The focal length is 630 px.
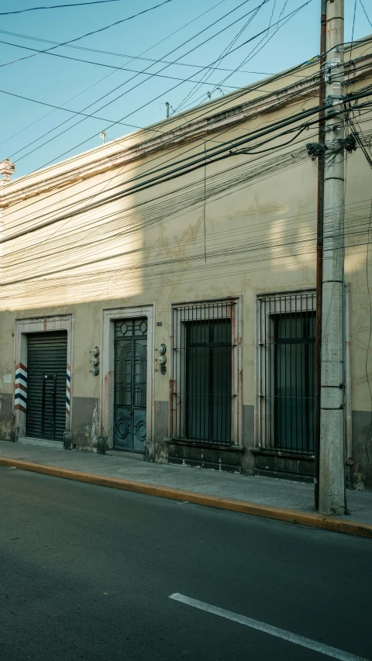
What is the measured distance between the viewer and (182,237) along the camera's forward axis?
13328 mm

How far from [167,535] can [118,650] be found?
10.5ft

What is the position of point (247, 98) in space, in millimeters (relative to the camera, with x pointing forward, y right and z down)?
(12250, 1199, -4524)

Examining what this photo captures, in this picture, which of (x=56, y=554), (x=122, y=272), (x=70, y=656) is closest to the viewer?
(x=70, y=656)

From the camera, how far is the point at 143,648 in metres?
4.16

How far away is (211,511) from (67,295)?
29.0 ft

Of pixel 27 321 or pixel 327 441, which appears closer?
pixel 327 441

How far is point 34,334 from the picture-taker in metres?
18.0

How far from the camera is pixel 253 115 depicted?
11.9 metres

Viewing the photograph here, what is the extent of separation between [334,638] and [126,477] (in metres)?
7.22

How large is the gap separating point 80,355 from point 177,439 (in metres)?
4.02

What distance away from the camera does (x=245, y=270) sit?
39.4 ft

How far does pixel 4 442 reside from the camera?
1773 centimetres

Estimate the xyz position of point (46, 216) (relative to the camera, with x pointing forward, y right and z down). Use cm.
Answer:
(1711, -380, -310)

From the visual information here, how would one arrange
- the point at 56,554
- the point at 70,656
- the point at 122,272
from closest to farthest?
1. the point at 70,656
2. the point at 56,554
3. the point at 122,272

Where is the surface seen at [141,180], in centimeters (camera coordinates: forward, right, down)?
(1456, -103, -348)

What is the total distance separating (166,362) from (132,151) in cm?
500

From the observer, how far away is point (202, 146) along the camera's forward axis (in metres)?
13.2

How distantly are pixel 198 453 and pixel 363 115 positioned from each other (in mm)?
6967

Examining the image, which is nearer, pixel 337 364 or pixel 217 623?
pixel 217 623

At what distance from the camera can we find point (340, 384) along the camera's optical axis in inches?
328

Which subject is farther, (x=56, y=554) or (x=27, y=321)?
(x=27, y=321)

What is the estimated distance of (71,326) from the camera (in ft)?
53.0
